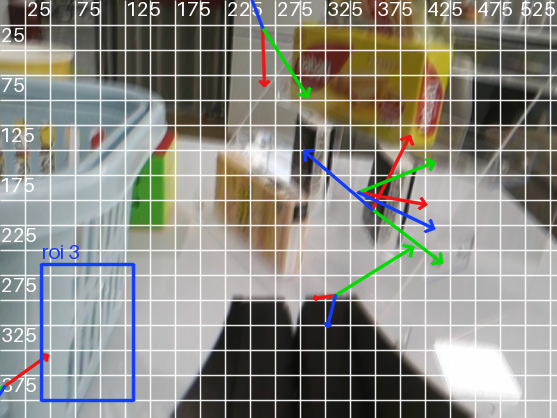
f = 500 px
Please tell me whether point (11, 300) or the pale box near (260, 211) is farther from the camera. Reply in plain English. Of point (11, 300) and the pale box near (260, 211), the more distant from the viewpoint is the pale box near (260, 211).
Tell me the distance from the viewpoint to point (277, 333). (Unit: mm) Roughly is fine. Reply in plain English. The depth at point (277, 333) is 100 mm.
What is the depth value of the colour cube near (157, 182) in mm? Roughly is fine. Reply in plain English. The estimated depth of the colour cube near (157, 182) from the camera is 550 mm.
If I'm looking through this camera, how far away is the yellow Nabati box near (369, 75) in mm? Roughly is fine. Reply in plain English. Seen from the camera, the yellow Nabati box near (369, 75) lies at a depth of 479 mm.
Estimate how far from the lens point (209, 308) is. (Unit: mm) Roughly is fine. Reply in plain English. The camera is separated from point (209, 308) by 452 mm.
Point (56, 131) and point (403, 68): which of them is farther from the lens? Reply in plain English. Of point (56, 131) and point (403, 68), the one farther from the camera is point (403, 68).
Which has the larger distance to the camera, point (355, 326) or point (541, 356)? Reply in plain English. Of point (355, 326) and point (541, 356), the more remote from the camera is point (541, 356).
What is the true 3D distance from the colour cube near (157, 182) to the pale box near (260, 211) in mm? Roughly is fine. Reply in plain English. As the crow flies, the colour cube near (157, 182) to the pale box near (260, 211) is 123 mm.
